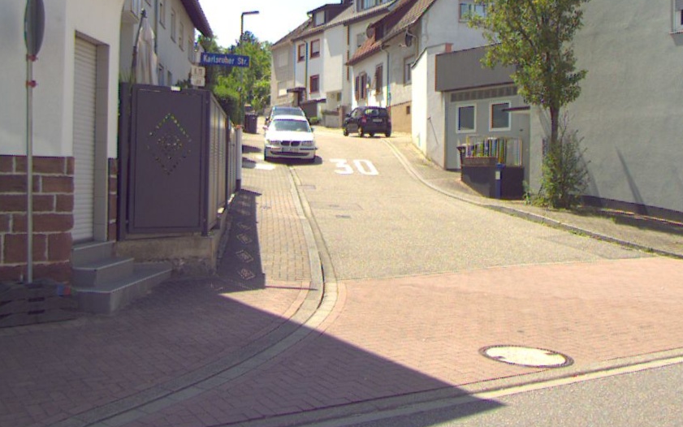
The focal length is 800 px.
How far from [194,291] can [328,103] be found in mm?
57117

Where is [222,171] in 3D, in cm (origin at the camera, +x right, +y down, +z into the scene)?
(-217, -73, 1433)

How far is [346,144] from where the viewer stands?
3081cm

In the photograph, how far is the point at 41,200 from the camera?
7566 mm

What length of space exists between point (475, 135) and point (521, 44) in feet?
15.8

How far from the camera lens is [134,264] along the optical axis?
9325 millimetres

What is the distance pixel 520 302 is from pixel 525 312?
1.78ft

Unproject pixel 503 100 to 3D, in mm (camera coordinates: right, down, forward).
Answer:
(4964, -3393, 25118)

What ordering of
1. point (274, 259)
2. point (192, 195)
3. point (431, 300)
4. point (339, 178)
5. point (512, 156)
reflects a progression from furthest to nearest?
point (512, 156)
point (339, 178)
point (274, 259)
point (192, 195)
point (431, 300)

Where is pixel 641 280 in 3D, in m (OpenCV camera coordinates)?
(3.84, 0.81, 10.78)

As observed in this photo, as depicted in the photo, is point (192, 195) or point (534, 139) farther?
point (534, 139)

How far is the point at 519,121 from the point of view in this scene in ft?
80.5

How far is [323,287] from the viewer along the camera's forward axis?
374 inches

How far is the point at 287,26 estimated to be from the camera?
248ft

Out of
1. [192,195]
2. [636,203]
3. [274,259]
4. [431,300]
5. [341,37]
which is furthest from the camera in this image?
[341,37]

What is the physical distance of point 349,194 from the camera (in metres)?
18.1

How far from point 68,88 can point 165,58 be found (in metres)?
24.9

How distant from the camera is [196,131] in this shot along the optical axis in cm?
992

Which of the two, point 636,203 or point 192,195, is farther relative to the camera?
point 636,203

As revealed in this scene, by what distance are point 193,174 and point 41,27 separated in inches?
116

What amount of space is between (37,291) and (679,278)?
826cm

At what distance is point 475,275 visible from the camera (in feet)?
35.7

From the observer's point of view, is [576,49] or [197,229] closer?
[197,229]
